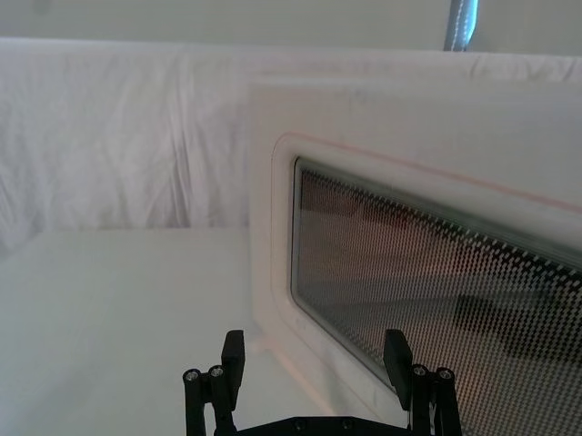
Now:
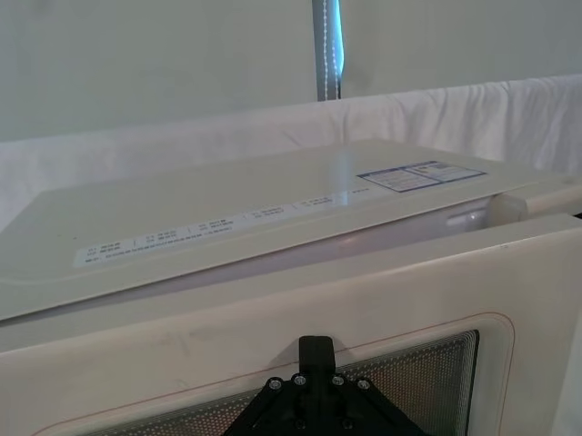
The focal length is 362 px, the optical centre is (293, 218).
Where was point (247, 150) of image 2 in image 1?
[387, 80]
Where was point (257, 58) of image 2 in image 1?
[397, 18]
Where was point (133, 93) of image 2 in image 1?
[291, 34]
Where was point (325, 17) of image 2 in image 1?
out of view
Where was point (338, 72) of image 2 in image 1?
[467, 38]
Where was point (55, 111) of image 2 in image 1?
[231, 41]
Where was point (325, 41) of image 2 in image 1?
[460, 9]
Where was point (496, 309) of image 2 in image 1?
out of view
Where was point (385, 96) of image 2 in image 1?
[513, 55]
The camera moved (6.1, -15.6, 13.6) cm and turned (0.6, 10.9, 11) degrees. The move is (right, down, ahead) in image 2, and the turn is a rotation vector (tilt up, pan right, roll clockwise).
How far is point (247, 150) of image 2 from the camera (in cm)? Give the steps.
Match in image 1: (387, 80)
Lens distortion: small
With the camera's turn undone = (387, 80) rotated by (-0.6, -10.9, -11) degrees = (290, 79)
Shift in y = 79 - 150 = -71 px
Pixels from centre = 79 - 218 = -139 px
Depth = (focal length * move down - pixels from centre * move ahead) / shift = (362 * (-15.6) - (-139) * 13.6) / (-71) = (-5647.2 - (-1890.4)) / (-71) = -3756.8 / (-71) = 52.9 cm
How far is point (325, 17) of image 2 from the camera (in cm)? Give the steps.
Match in image 1: out of view, so can't triangulate
Depth ≈ 73.3 cm
